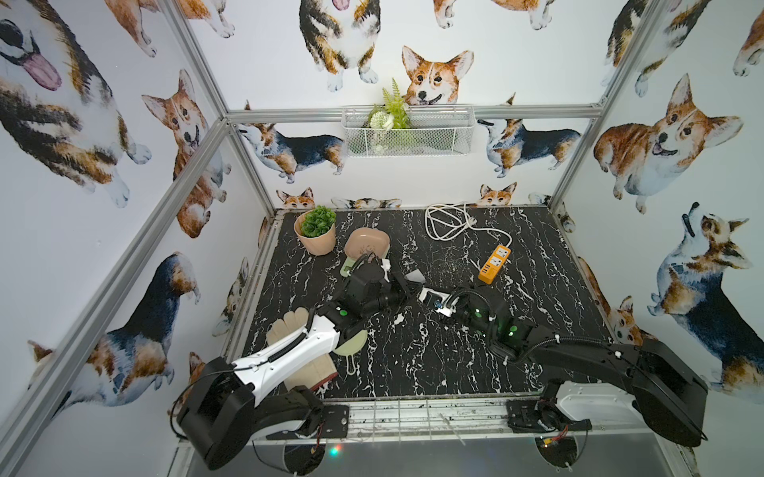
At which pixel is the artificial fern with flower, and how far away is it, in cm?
(390, 118), 83.2 cm
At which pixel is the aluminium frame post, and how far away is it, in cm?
(647, 10), 75.9 cm
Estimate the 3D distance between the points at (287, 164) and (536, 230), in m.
0.986
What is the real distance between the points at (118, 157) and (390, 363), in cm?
78.5
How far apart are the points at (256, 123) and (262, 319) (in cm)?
64.1
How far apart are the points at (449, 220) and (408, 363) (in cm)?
58.4
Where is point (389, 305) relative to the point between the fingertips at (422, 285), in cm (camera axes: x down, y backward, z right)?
3.0, 9.4, -8.3
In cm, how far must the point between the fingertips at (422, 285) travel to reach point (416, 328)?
20.6
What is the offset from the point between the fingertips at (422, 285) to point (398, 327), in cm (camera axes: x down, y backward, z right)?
15.5, -13.7, -6.4
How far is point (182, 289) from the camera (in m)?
0.748
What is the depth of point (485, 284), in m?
1.005
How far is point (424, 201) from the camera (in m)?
1.262
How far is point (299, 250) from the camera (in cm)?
111.4
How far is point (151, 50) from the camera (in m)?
0.680
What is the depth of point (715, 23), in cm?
67.7
